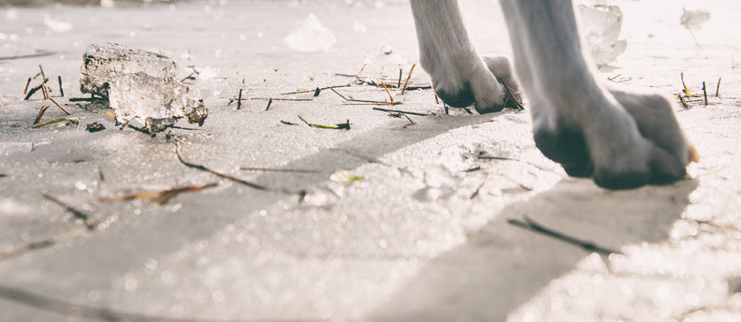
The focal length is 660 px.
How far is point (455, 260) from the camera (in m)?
0.252
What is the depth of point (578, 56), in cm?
30.5
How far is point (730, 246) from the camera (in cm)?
25.7
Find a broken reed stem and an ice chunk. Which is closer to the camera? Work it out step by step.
Broken reed stem: pixel (160, 194), depth ~ 29.9 cm
Ice chunk: pixel (139, 87), depth ~ 41.3 cm
Comparison: 29.9 < 41.3
Closer: broken reed stem
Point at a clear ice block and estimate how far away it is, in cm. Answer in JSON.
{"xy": [154, 100], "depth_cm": 41.0}
